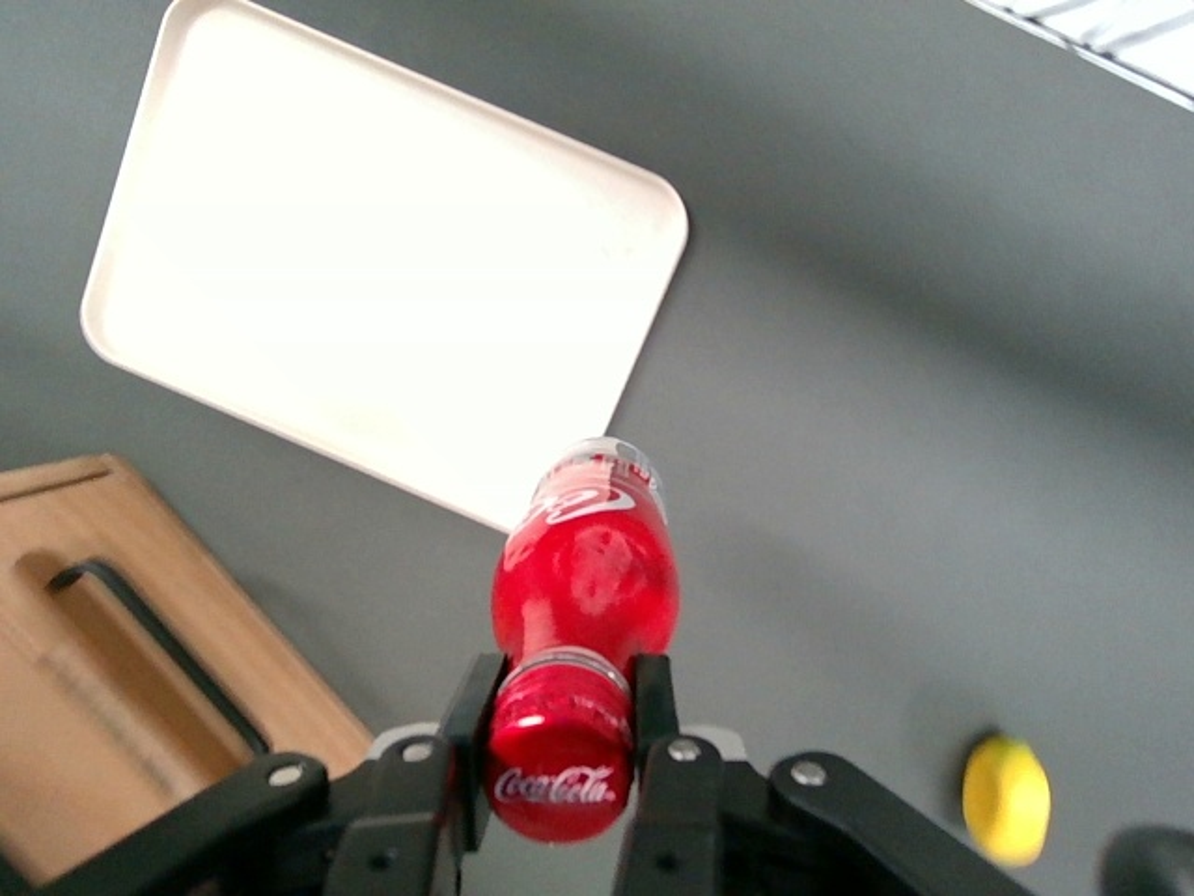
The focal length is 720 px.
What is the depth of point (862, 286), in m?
0.486
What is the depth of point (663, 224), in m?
0.482
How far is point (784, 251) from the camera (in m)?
0.483
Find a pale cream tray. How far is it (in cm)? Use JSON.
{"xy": [243, 224], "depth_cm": 48.7}
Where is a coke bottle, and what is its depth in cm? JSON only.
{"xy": [584, 581], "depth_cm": 15.1}
